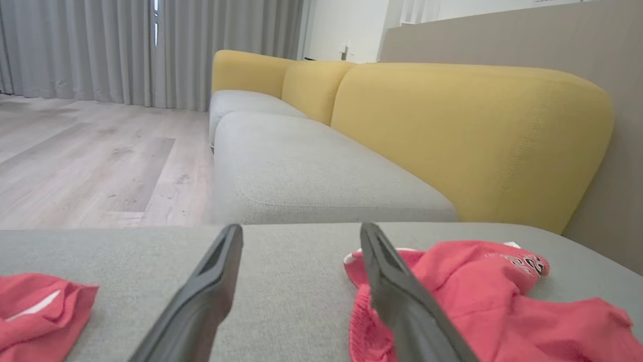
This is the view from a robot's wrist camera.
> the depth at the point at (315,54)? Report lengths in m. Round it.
2.89 meters.
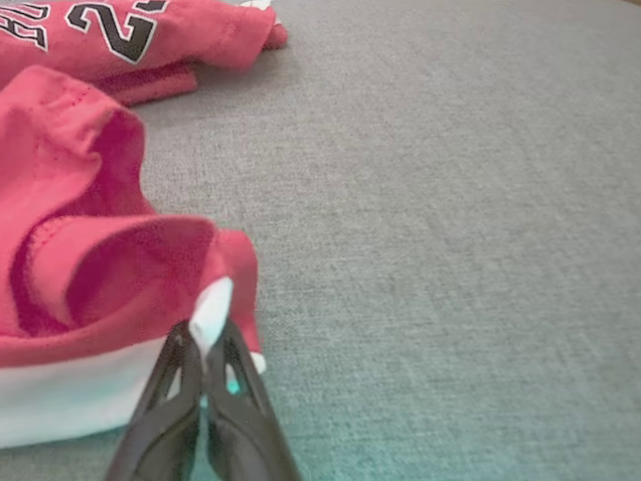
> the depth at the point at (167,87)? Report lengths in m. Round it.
0.20 meters.
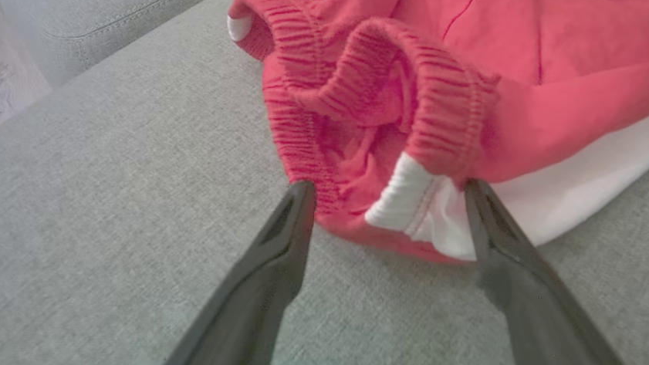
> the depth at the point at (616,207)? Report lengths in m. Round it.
0.12 meters.
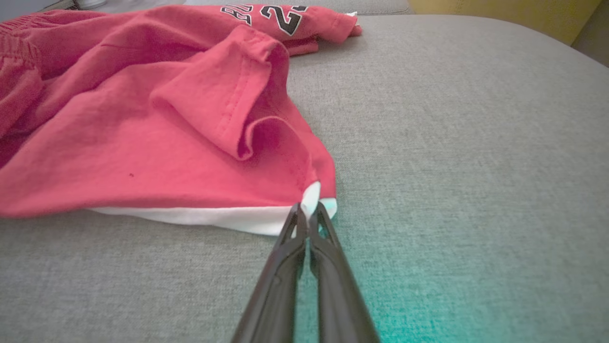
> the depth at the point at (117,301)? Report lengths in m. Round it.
0.10 meters.
